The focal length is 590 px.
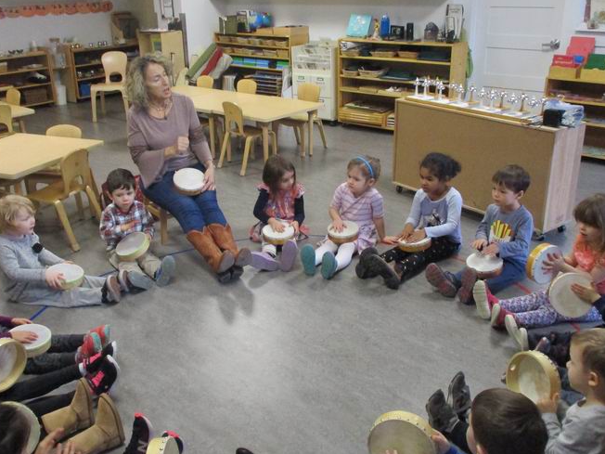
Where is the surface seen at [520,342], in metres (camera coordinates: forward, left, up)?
(2.74, -1.00, -0.53)

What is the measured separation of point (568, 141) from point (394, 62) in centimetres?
347

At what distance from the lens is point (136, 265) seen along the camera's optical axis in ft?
11.7

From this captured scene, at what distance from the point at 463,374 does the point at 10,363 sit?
190cm

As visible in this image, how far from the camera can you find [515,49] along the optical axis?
20.3 feet

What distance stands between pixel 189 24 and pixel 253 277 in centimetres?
565

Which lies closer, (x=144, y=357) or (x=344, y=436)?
(x=344, y=436)

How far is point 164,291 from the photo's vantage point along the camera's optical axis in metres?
3.47

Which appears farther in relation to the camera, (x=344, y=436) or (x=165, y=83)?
(x=165, y=83)

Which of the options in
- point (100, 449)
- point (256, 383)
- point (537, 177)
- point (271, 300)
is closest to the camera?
point (100, 449)

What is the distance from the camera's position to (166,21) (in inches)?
328

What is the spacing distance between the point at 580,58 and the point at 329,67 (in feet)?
9.26

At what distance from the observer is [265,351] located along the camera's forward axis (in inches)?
114

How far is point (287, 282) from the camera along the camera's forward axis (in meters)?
3.55

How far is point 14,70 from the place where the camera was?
846 cm

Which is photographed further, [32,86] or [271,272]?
[32,86]

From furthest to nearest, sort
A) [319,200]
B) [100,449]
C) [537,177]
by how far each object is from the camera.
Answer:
1. [319,200]
2. [537,177]
3. [100,449]

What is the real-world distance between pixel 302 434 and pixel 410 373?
0.61m

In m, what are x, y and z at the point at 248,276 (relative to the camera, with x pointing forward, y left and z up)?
(3.65, 0.34, -0.31)

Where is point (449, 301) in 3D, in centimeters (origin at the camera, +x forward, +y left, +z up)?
(330, -82, -41)

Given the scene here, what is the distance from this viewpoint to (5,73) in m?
8.20

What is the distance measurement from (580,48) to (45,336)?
5271 mm

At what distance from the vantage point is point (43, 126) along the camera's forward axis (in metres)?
7.55
